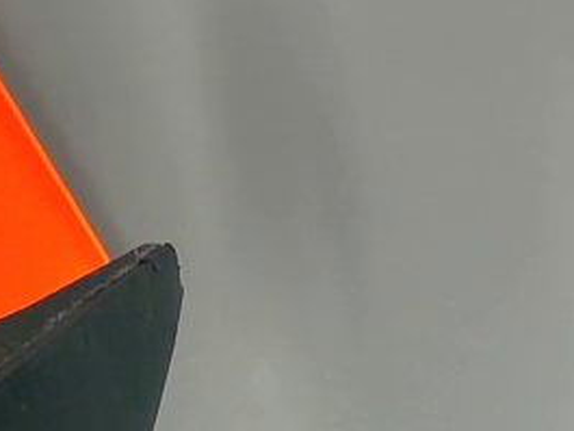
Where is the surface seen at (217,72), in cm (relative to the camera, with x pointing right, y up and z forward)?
(-2.4, 5.1, 30.5)

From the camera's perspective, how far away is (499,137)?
0.33 meters

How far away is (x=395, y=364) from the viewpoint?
1.073ft

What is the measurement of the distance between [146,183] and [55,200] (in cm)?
3.0

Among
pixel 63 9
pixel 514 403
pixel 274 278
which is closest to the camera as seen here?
pixel 63 9

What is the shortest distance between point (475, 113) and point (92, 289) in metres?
0.23

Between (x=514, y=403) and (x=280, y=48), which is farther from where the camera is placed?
(x=514, y=403)

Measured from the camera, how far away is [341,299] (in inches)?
12.62

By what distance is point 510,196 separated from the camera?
334 mm

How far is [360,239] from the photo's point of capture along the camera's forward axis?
321 mm

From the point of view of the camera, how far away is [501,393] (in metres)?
0.34

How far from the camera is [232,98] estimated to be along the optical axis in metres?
0.31

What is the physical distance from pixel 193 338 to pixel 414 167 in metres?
0.10

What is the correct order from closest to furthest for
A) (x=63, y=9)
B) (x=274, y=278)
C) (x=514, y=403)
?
(x=63, y=9) → (x=274, y=278) → (x=514, y=403)

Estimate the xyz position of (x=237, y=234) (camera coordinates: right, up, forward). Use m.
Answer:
(-0.017, -0.007, 0.310)

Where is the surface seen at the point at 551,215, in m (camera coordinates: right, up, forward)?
(0.109, 0.000, 0.339)

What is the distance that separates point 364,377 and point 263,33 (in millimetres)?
134

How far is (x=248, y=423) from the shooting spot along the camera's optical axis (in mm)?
315

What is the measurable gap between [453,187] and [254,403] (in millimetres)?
110

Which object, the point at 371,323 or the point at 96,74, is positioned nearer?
the point at 96,74

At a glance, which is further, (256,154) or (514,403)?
(514,403)

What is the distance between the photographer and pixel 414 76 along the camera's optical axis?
32.2 cm

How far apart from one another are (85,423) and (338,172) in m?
0.21
